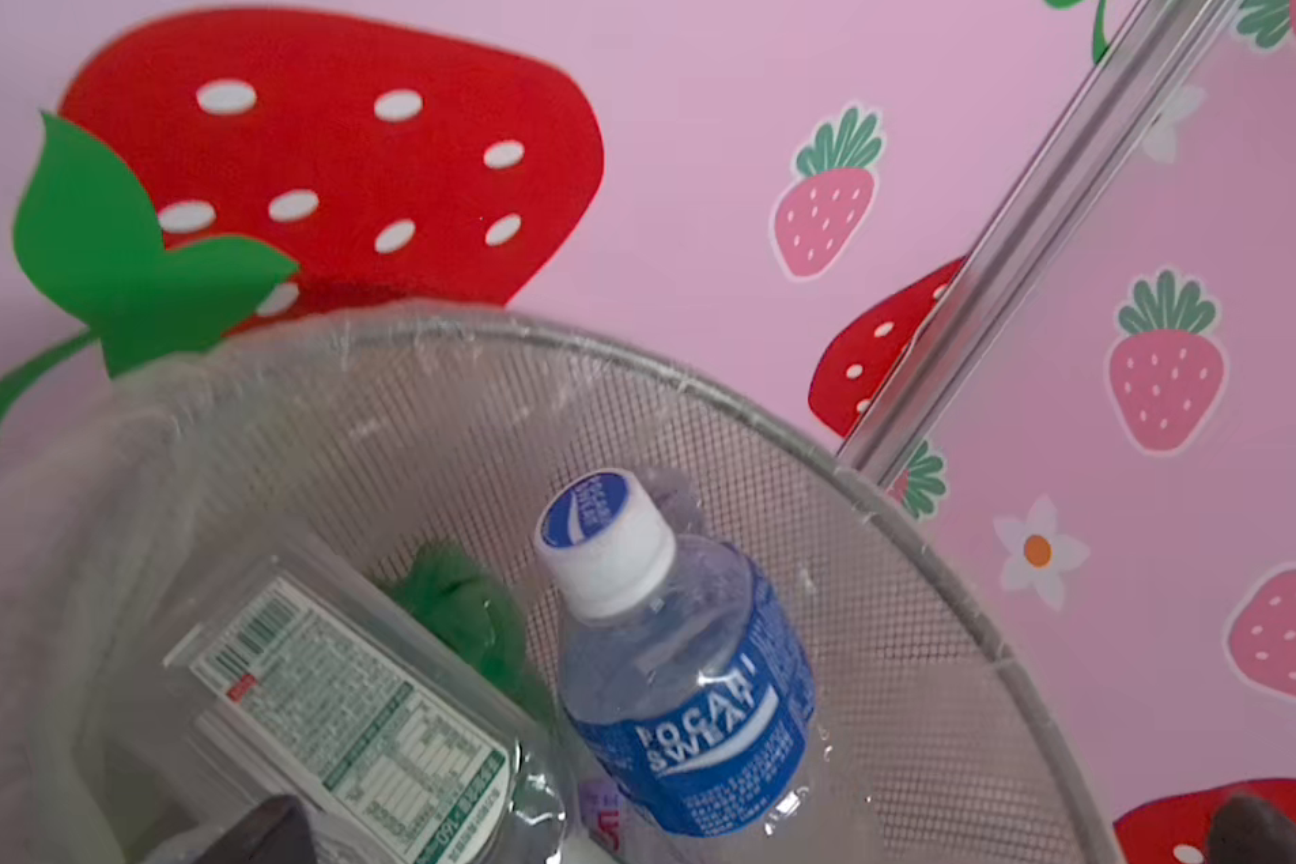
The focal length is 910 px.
Q1. Tell me the distance from the viewpoint to the white cap. Measure in millimeters.
A1. 255

Q2. Give me the direct distance from the white cap located at x=604, y=535 to the bottle located at x=686, y=682. Measure in millimeters.
A2. 43

Q3. how wide would u say the white cap is
Measure in millimeters.
A3. 33

